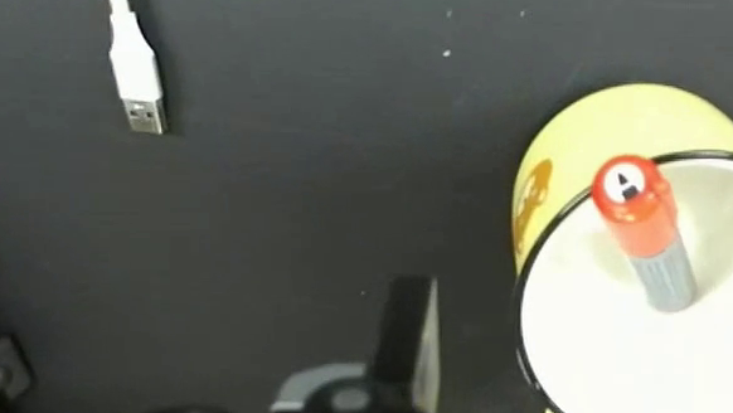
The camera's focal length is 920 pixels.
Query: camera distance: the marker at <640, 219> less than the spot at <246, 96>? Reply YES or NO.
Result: YES.
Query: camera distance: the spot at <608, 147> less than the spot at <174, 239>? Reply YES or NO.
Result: YES.
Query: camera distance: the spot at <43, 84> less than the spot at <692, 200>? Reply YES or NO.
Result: NO.
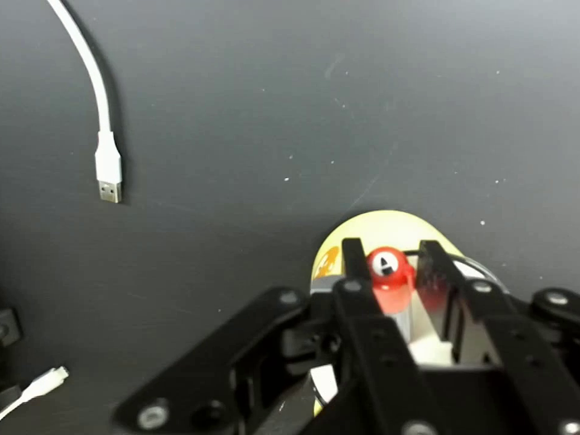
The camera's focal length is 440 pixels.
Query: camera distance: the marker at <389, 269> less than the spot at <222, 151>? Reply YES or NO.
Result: YES.
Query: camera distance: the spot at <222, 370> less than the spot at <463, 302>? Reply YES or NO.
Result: YES.
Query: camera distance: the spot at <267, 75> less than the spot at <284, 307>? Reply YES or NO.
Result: NO.
